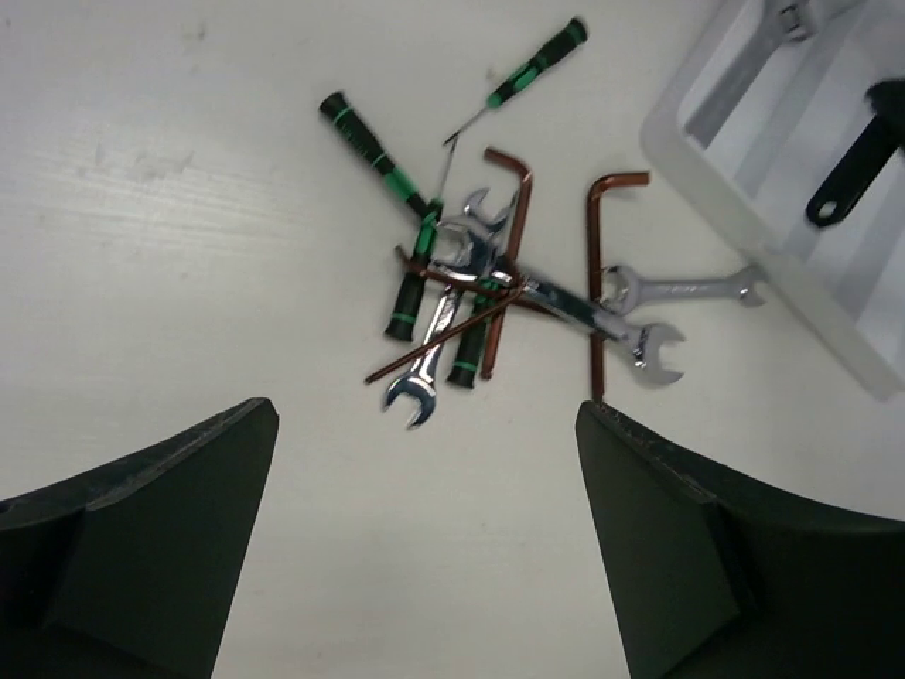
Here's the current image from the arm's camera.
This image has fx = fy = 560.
If the open-end wrench seen at (637, 290) were pushed directly away from the centre of the photo, which way would it move in the image, right or left?
right
Suppose the picture is reflected across a vertical line. Would the small silver wrench seen at (416, 382) then sit to the left or right of the open-end wrench seen at (637, 290)?
right
